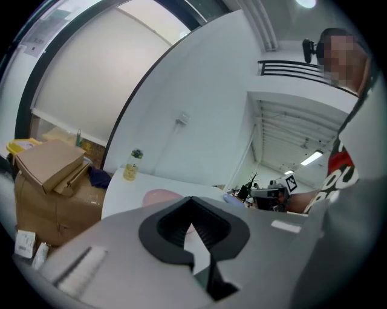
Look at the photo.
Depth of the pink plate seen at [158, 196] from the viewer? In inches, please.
16.2
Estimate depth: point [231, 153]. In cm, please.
151.3
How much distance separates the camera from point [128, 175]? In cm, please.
41.2
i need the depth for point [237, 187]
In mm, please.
3768
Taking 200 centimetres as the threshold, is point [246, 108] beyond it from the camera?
nope
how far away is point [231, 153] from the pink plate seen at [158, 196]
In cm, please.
140.8
